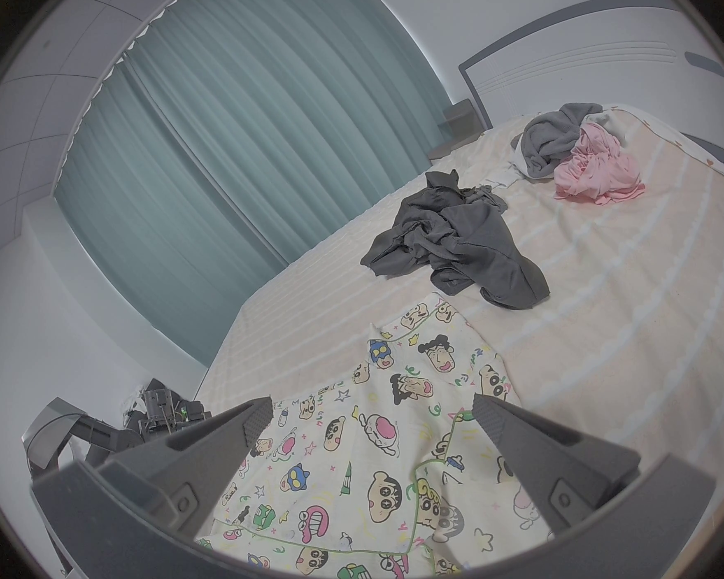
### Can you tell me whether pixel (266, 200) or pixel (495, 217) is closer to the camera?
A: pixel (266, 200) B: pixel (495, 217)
B: pixel (495, 217)

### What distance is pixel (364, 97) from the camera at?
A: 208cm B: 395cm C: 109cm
C: 109cm

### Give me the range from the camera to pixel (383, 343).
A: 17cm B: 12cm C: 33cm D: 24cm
C: 33cm

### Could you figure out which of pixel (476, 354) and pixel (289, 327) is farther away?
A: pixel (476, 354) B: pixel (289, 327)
B: pixel (289, 327)

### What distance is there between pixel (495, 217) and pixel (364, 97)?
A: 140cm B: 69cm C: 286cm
A: 140cm

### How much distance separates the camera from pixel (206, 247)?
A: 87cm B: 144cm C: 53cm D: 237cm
B: 144cm

